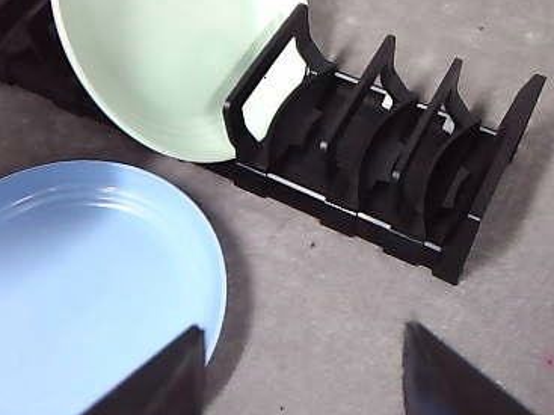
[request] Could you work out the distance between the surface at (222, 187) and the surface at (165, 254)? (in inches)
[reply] about 2.5 in
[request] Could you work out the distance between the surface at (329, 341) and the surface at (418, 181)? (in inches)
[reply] about 4.6 in
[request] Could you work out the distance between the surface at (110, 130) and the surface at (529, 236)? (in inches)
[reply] about 11.9 in
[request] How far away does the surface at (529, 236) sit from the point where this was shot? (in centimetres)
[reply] about 44.2 cm
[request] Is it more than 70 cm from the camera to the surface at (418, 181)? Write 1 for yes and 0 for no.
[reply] 0
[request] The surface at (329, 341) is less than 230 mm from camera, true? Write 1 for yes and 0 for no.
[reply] 0
